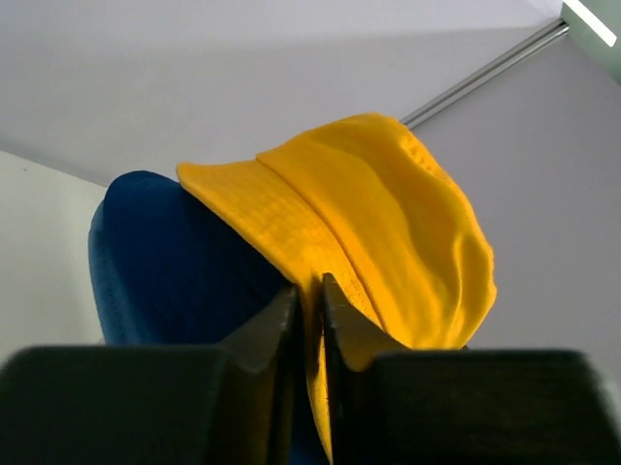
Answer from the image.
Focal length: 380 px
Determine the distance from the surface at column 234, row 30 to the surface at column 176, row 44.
Roughly 3.4 inches in a straight line.
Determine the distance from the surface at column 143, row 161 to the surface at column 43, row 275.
Roughly 10.8 inches in a straight line.
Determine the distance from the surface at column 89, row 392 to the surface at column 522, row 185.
Roughly 36.5 inches in a straight line.
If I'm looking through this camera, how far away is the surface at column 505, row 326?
It's about 30.7 inches away.
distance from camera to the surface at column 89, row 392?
I'd say 1.3 inches.
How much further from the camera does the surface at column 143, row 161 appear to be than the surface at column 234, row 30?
My estimate is 6.0 inches.
